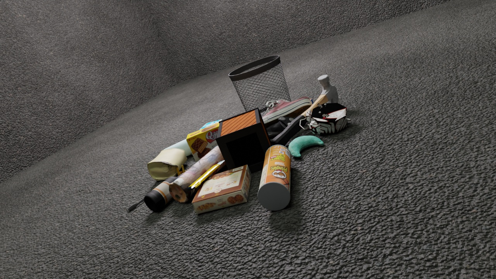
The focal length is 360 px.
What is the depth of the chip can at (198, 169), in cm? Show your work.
Edges: (172, 197), (221, 153)
Physical size parallel to the image plane ≈ 20.5 cm
Size in the image = √((221 - 172)² + (197 - 153)²) = 66 px
Distance = focal length × physical size / size in the image = 360 × 20.5 / 66 = 111.8 cm
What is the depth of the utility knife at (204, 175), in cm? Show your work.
Edges: (190, 189), (224, 160)
Physical size parallel to the image plane ≈ 13.1 cm
Size in the image = √((224 - 190)² + (189 - 160)²) = 45 px
Distance = focal length × physical size / size in the image = 360 × 13.1 / 45 = 104.8 cm
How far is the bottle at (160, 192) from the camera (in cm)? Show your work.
Edges: (145, 203), (177, 177)
Physical size parallel to the image plane ≈ 13.0 cm
Size in the image = √((177 - 145)² + (203 - 177)²) = 41 px
Distance = focal length × physical size / size in the image = 360 × 13.0 / 41 = 114.1 cm
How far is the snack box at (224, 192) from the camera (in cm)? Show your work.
Edges: (192, 200), (250, 182)
Physical size parallel to the image plane ≈ 16.8 cm
Size in the image = √((250 - 192)² + (200 - 182)²) = 61 px
Distance = focal length × physical size / size in the image = 360 × 16.8 / 61 = 99.1 cm
